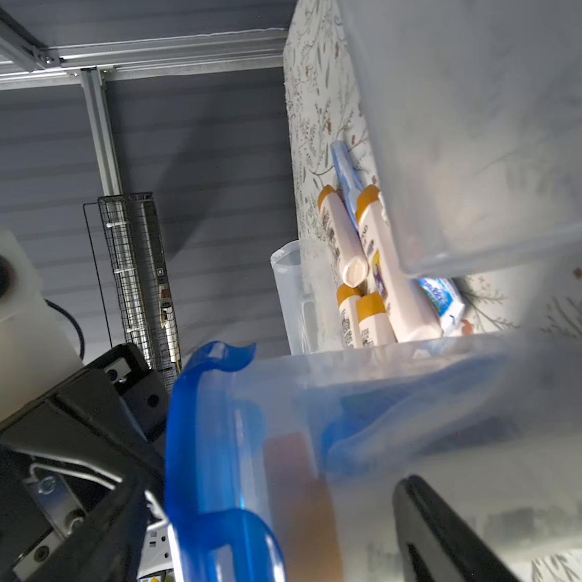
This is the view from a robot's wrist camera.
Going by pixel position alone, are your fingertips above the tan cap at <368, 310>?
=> No.
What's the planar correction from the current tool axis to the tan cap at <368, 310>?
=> Right by 3.1 inches; down by 2.2 inches.
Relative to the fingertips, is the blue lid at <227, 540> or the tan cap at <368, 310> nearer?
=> The blue lid.
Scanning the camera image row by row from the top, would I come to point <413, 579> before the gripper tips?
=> No.
